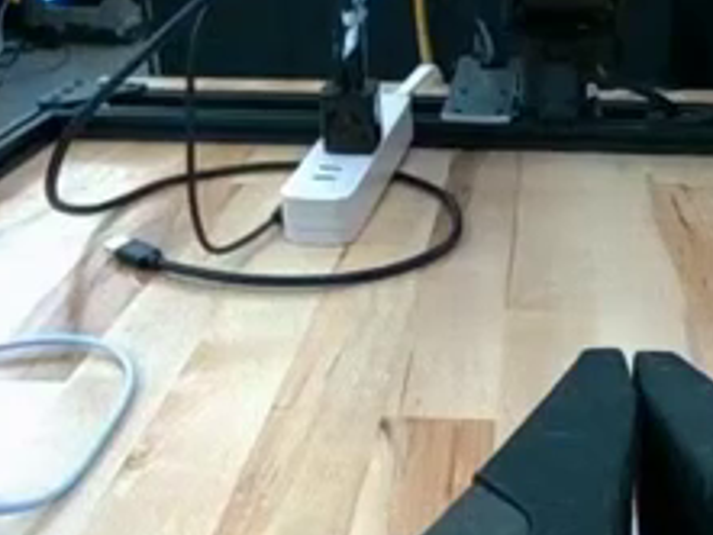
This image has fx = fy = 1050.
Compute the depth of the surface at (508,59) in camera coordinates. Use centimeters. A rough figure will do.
The surface at (508,59) sits about 86 cm away.

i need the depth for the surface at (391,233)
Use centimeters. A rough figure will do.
61 cm from the camera.

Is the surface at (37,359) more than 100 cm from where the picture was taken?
no

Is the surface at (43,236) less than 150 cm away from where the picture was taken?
yes

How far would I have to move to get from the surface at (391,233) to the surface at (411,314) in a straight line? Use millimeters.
Roughly 100 mm.

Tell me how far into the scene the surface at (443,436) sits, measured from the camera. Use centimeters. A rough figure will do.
42 cm from the camera.

